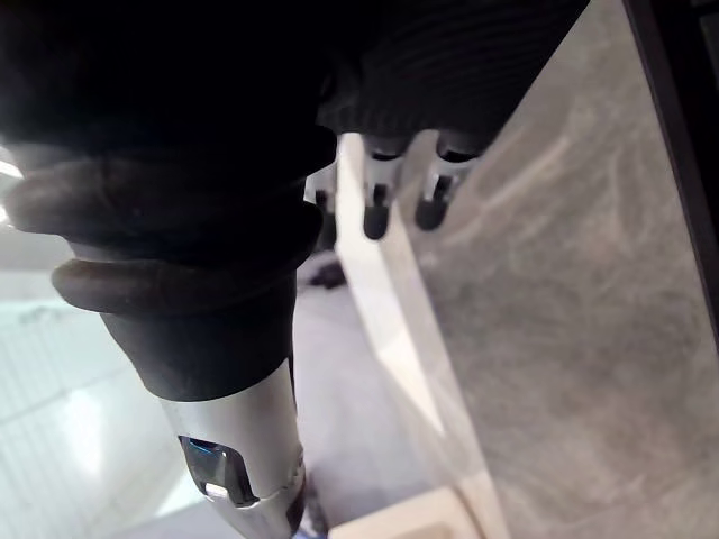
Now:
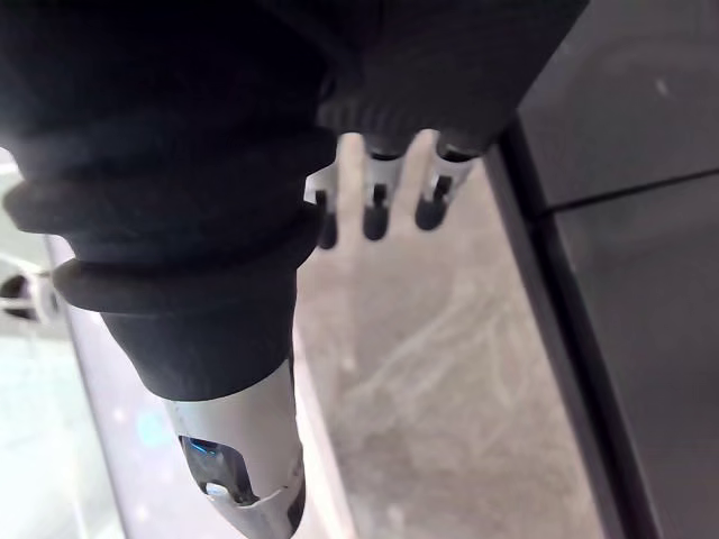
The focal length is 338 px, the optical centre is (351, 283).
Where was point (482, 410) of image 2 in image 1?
[596, 257]
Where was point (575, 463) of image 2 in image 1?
[701, 314]
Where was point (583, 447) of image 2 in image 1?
[712, 297]
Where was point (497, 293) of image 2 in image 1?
[621, 120]
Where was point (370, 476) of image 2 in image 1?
[469, 322]
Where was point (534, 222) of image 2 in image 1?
[671, 29]
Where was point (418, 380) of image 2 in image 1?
[521, 225]
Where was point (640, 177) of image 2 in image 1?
out of view
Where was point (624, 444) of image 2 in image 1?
out of view
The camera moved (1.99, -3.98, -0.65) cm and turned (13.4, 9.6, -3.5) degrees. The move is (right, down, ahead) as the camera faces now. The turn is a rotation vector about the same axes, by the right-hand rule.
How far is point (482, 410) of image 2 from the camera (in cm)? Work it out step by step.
Same point in image 1: (596, 257)
Lens distortion: small
With the camera's turn undone = (596, 257) rotated by (-13.4, -9.6, 3.5) degrees = (520, 348)
Disparity in y = 348 − 410 = -62 px
Pixels from centre = 348 − 283 = 65 px
Depth = (focal length × move down − pixels from centre × move ahead) ÷ disparity = (338 × (-3.98) − 65 × (-0.65)) ÷ (-62) = (-1345.24 − (-42.25)) ÷ (-62) = -1302.99 ÷ (-62) = 21.0 cm
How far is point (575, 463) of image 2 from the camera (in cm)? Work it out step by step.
Same point in image 1: (701, 314)
Lens distortion: small
With the camera's turn undone = (701, 314) rotated by (-13.4, -9.6, 3.5) degrees = (610, 405)
Disparity in y = 405 − 463 = -58 px
Pixels from centre = 405 − 283 = 122 px
Depth = (focal length × move down − pixels from centre × move ahead) ÷ disparity = (338 × (-3.98) − 122 × (-0.65)) ÷ (-58) = (-1345.24 − (-79.3)) ÷ (-58) = -1265.94 ÷ (-58) = 21.8 cm
